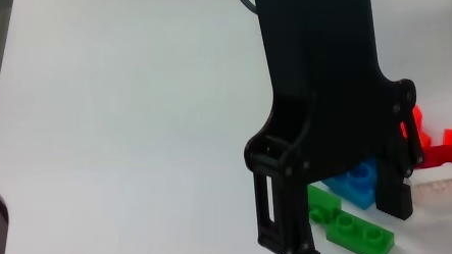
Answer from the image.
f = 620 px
hey, quick one: which side does the green block seen at (355, 234) need to scoot toward to be centred horizontally in the picture?
A: right B: left
B
quick one: in the image, would the blue block seen at (355, 185) go down or up to get to the green block seen at (355, 234)?
A: down B: up
A
Is the green block seen at (355, 234) less broad than 1.2 inches?
A: Yes B: No
A
